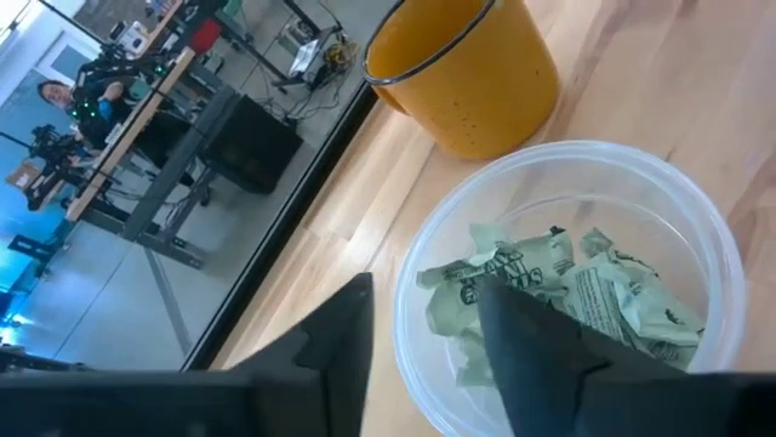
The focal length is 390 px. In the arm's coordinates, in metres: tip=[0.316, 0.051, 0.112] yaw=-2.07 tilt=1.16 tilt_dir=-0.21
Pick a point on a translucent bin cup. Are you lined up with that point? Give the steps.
Translucent bin cup: pixel (577, 186)
Where the gripper would land if lowered vertically: (552, 399)
Error right in the picture ≈ 0.046 m
Error up in the picture ≈ 0.050 m
Picture right, in the arm's axes = (cos(yaw), sin(yaw)) = (cos(-2.07), sin(-2.07)) = (-0.479, -0.878)
Picture up, in the arm's axes = (-sin(yaw), cos(yaw)) = (0.878, -0.479)
Move = error right × picture right + error up × picture up = 0.046 × (-0.479, -0.878) + 0.050 × (0.878, -0.479) = (0.022, -0.064) m
New position = tip + move = (0.316, 0.051) + (0.022, -0.064) = (0.338, -0.013) m
Length of the move = √(0.022² + (-0.064)²) = 0.068 m
Lined up (within 0.02 m)? 0.068 ≥ 0.02, so no
